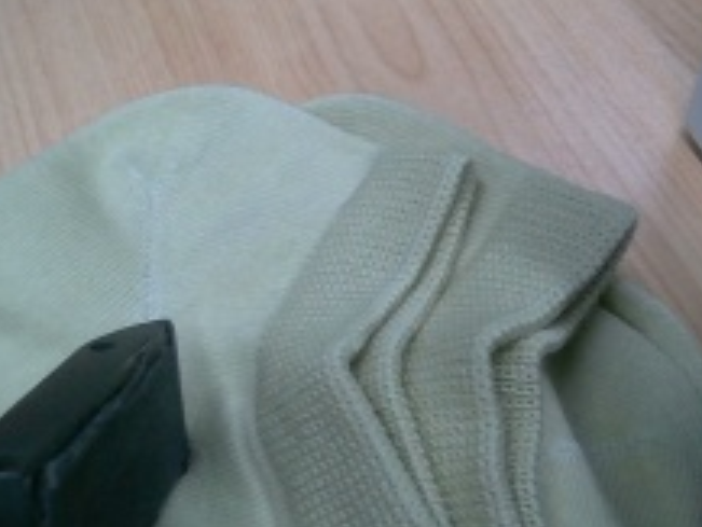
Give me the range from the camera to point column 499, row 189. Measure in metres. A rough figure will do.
0.11
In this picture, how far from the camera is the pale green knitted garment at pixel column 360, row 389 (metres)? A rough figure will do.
0.09
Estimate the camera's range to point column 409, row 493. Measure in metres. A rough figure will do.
0.08
